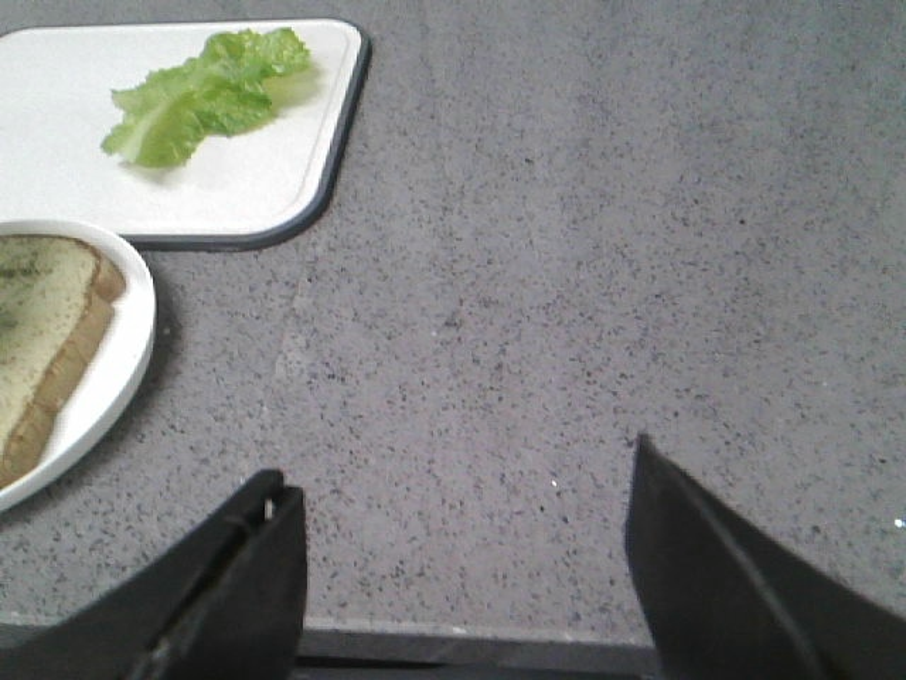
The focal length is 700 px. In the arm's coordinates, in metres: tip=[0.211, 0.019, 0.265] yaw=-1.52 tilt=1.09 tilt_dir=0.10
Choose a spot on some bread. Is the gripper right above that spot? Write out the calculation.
Bread: at (61, 286)
Spot straight below the gripper: below the picture
Gap right in the picture ≈ -0.206 m
Gap up in the picture ≈ 0.193 m
Picture right, in the arm's axes = (cos(yaw), sin(yaw)) = (cos(-1.52), sin(-1.52)) = (0.051, -0.999)
Picture up, in the arm's axes = (-sin(yaw), cos(yaw)) = (0.999, 0.051)
Move = gap right × picture right + gap up × picture up = -0.206 × (0.051, -0.999) + 0.193 × (0.999, 0.051) = (0.182, 0.216) m
Target = tip + move = (0.211, 0.019) + (0.182, 0.216) = (0.393, 0.235) m
Distance to move = √(0.182² + 0.216²) = 0.282 m
Lined up (within 0.02 m)? 0.282 ≥ 0.02, so no
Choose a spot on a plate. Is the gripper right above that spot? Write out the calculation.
Plate: at (111, 378)
Spot straight below the gripper: below the picture
Gap right in the picture ≈ -0.178 m
Gap up in the picture ≈ 0.148 m
Picture right, in the arm's axes = (cos(yaw), sin(yaw)) = (cos(-1.52), sin(-1.52)) = (0.051, -0.999)
Picture up, in the arm's axes = (-sin(yaw), cos(yaw)) = (0.999, 0.051)
Move = gap right × picture right + gap up × picture up = -0.178 × (0.051, -0.999) + 0.148 × (0.999, 0.051) = (0.139, 0.185) m
Target = tip + move = (0.211, 0.019) + (0.139, 0.185) = (0.350, 0.204) m
Distance to move = √(0.139² + 0.185²) = 0.231 m
Lined up (within 0.02 m)? 0.231 ≥ 0.02, so no
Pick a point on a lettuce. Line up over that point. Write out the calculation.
Lettuce: at (213, 95)
Spot straight below the gripper: below the picture
Gap right in the picture ≈ -0.168 m
Gap up in the picture ≈ 0.362 m
Picture right, in the arm's axes = (cos(yaw), sin(yaw)) = (cos(-1.52), sin(-1.52)) = (0.051, -0.999)
Picture up, in the arm's axes = (-sin(yaw), cos(yaw)) = (0.999, 0.051)
Move = gap right × picture right + gap up × picture up = -0.168 × (0.051, -0.999) + 0.362 × (0.999, 0.051) = (0.353, 0.186) m
Target = tip + move = (0.211, 0.019) + (0.353, 0.186) = (0.564, 0.205) m
Distance to move = √(0.353² + 0.186²) = 0.399 m
Already lined up (within 0.02 m)? 0.399 ≥ 0.02, so no
